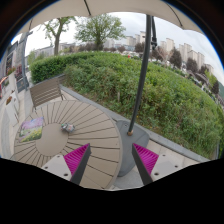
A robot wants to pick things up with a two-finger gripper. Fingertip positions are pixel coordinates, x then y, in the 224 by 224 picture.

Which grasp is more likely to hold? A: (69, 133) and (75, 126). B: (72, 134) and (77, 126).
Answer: A

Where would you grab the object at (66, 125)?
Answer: [[65, 134], [72, 123]]

